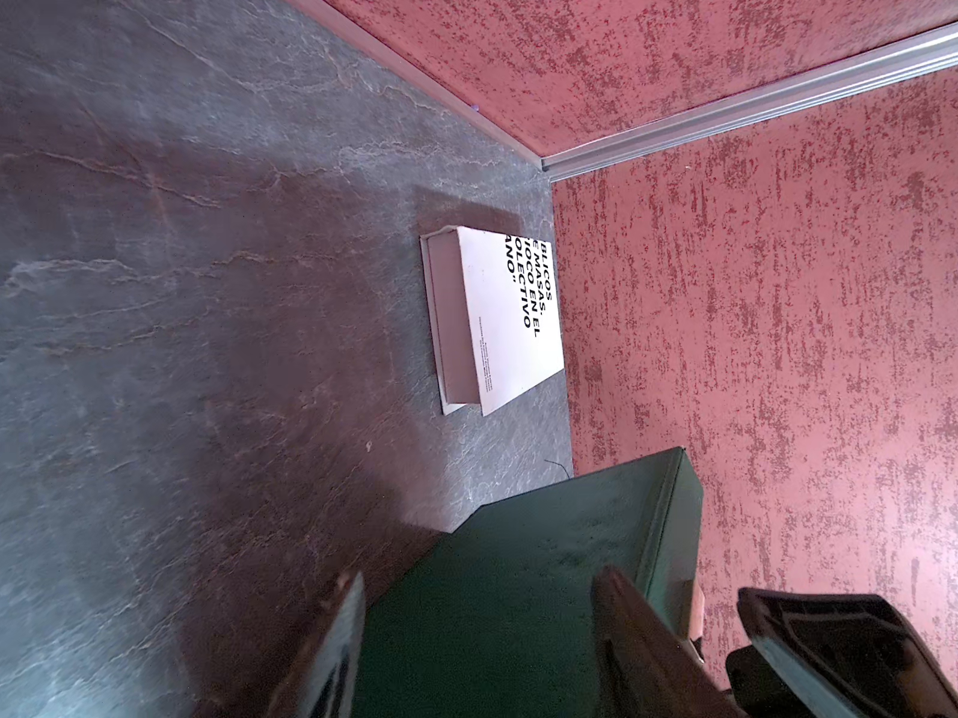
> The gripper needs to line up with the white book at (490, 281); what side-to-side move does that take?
1.4 cm to the right.
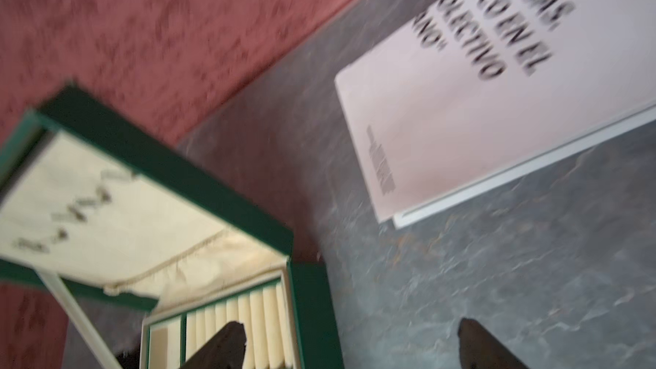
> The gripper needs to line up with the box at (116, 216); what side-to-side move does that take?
18.7 cm to the left.
